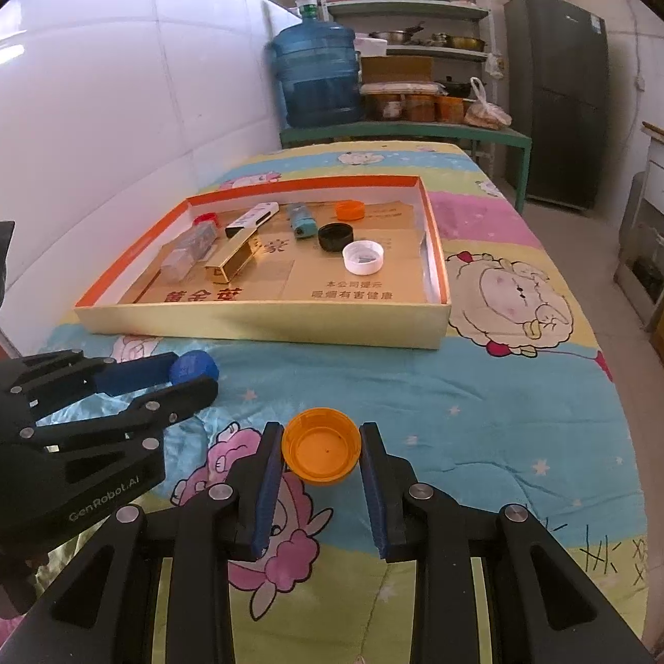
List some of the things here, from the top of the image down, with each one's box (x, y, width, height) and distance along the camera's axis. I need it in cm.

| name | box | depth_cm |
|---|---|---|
| white plastic bag | [465, 77, 47, 53] | 67.8 |
| shallow cardboard box | [75, 175, 375, 173] | 26.5 |
| shallow cardboard box | [120, 202, 307, 102] | 25.0 |
| teal plastic lighter | [287, 203, 31, 36] | 26.5 |
| clear plastic bottle | [160, 221, 57, 62] | 27.3 |
| black bottle cap | [318, 223, 35, 29] | 24.9 |
| white bottle cap | [342, 240, 42, 36] | 23.7 |

